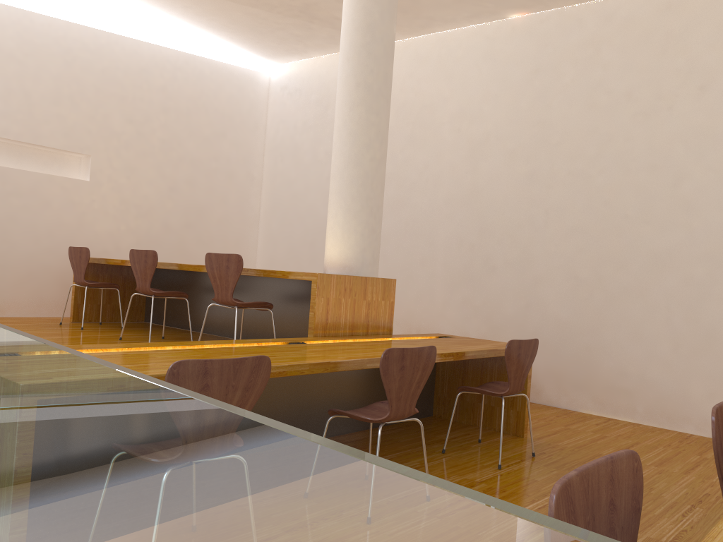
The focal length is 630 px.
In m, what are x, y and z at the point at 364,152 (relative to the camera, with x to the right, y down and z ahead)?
(0.02, -0.88, 4.68)

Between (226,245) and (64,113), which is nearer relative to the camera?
(64,113)

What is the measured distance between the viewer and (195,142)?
7.26m

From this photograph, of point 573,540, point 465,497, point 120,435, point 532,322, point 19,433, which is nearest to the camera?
point 573,540

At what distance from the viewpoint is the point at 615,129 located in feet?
16.8

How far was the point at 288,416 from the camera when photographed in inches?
138

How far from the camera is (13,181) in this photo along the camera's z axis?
5.80 metres

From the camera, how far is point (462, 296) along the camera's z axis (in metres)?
5.99

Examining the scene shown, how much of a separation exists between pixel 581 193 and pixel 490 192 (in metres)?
0.87

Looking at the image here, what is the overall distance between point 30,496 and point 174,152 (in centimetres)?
609

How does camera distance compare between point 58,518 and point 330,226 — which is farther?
point 330,226

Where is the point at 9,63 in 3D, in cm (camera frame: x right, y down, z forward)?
(-322, -190, 574)

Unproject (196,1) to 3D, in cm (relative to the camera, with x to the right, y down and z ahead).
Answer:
(-163, -266, 618)

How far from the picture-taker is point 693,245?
4.70 m

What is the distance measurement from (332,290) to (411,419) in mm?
1241

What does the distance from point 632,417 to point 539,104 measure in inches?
109

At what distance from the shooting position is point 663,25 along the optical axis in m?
4.93

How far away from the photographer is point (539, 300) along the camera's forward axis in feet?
18.0

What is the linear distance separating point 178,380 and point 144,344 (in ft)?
3.52

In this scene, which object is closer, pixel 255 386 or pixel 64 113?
pixel 255 386

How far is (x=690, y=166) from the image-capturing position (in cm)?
474

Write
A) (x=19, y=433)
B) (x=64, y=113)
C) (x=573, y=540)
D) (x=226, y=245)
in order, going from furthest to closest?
(x=226, y=245) > (x=64, y=113) > (x=19, y=433) > (x=573, y=540)

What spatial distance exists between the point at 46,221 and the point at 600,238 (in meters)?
5.09
